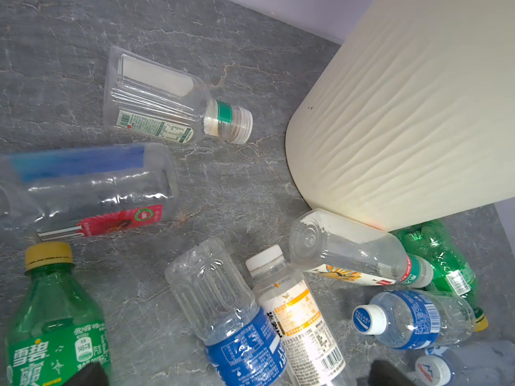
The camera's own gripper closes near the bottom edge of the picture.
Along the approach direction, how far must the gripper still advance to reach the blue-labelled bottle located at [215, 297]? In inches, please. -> Only counting the approach direction, the blue-labelled bottle located at [215, 297] is forward of the fingertip plane by 4.5 inches.
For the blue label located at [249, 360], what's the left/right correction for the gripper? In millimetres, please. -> The lateral move that lines the hand up with the blue label located at [249, 360] is 16 millimetres to the right.
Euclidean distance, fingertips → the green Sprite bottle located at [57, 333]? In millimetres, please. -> The green Sprite bottle located at [57, 333] lies roughly 139 millimetres from the fingertips.
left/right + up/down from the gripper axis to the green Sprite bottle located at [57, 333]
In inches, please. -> The in-plane displacement from the gripper axis to the green Sprite bottle located at [57, 333] amounts to 4.4 inches to the left and 1.9 inches down.
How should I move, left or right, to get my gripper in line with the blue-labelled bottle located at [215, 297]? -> The side of the gripper that the blue-labelled bottle located at [215, 297] is on is the left.
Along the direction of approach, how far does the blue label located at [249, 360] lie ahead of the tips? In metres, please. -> Along the tool axis, the blue label located at [249, 360] sits beyond the tool tip by 0.085 metres.
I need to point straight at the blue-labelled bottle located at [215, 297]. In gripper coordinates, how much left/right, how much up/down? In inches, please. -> The alignment correction needed for the blue-labelled bottle located at [215, 297] in the gripper's own frame is 0.4 inches to the left and 2.4 inches down.
